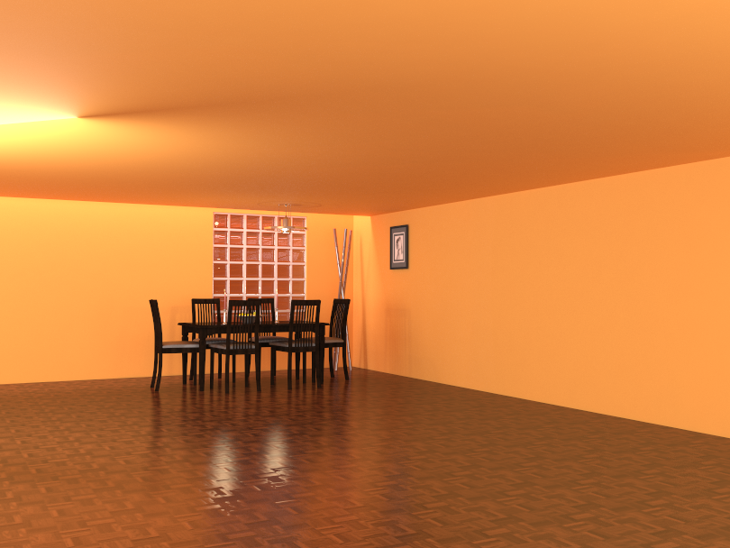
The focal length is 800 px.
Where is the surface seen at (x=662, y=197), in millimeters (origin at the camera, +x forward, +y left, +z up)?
(5262, -1988, 508)

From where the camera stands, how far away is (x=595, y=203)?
5.82m

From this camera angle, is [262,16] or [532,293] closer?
[262,16]

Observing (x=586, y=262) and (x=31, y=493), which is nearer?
(x=31, y=493)

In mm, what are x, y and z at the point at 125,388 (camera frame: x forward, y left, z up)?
(7303, 2156, -1027)

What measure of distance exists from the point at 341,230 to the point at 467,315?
249cm

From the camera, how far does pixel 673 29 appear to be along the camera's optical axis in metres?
2.46

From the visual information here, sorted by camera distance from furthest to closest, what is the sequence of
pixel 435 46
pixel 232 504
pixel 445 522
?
pixel 232 504 > pixel 445 522 > pixel 435 46

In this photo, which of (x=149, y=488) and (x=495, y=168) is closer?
(x=149, y=488)

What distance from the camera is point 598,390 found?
577 cm

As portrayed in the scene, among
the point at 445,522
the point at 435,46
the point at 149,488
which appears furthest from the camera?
the point at 149,488

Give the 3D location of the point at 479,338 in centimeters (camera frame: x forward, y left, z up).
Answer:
(710, -102, -57)

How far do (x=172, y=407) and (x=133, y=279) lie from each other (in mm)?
2455

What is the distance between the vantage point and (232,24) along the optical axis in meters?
2.48

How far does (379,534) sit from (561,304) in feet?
11.8

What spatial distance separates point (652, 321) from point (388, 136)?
92.7 inches

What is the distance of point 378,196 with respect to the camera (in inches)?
278

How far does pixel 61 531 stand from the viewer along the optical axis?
3.01m

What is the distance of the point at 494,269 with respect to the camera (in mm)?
6909

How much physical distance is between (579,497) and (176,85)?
2.42 meters

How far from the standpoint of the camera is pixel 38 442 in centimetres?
475

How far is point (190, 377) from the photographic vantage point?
7903mm

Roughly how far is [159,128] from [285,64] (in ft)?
4.65
